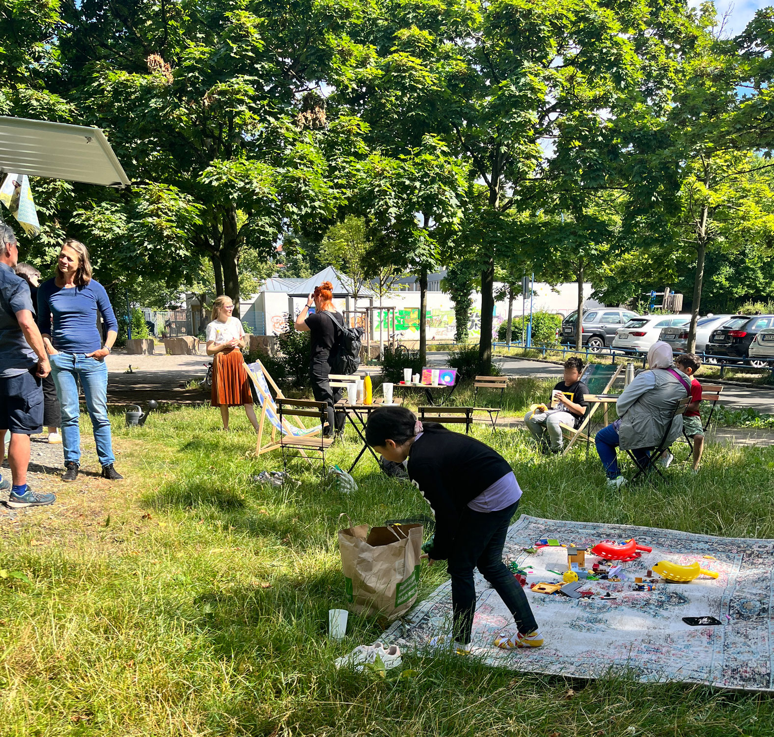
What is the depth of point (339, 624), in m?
3.316
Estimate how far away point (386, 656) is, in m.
3.035
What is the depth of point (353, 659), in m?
3.021
